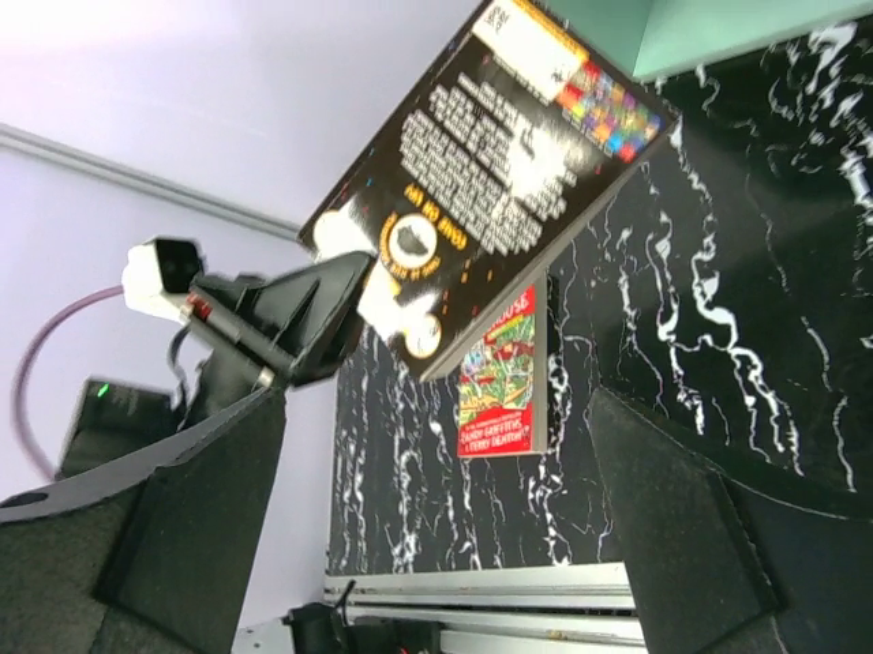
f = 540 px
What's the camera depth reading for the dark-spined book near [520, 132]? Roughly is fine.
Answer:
Estimated at 30 cm.
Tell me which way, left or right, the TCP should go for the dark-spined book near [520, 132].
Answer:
The answer is right.
